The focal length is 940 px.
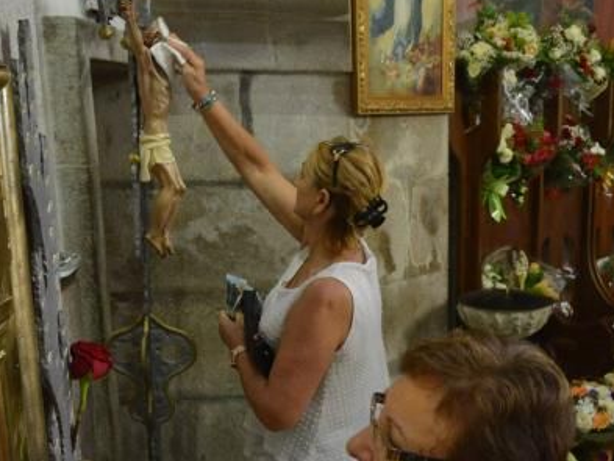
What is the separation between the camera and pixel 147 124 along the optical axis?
210cm

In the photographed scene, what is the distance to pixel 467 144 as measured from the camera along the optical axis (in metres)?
4.57

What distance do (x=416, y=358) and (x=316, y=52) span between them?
2.13 metres

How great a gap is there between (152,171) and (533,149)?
2.79 meters

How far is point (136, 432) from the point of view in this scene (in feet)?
10.2

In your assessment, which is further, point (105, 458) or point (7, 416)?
point (105, 458)

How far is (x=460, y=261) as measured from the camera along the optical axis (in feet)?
15.7

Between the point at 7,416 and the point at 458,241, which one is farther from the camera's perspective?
the point at 458,241

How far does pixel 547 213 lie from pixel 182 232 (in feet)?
8.33

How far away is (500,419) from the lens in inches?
44.5

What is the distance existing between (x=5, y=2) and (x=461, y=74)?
323 centimetres

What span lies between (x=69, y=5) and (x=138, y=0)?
0.26 m

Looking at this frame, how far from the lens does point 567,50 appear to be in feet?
14.9

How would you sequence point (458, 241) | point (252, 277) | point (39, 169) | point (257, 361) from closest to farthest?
point (39, 169) < point (257, 361) < point (252, 277) < point (458, 241)

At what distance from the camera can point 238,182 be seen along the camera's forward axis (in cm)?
314

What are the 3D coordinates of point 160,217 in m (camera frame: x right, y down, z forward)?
(-0.31, -0.02, 2.11)

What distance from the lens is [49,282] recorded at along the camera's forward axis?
1.48m

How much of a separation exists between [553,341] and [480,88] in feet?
4.99

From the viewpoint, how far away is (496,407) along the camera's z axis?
1.13m

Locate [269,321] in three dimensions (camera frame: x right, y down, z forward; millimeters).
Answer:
(-87, 221, 2294)

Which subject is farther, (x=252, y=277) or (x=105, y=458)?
(x=252, y=277)

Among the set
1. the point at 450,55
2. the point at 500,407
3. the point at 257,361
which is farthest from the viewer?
the point at 450,55

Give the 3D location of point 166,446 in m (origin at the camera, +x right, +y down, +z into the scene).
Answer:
(-0.47, 0.74, 3.23)
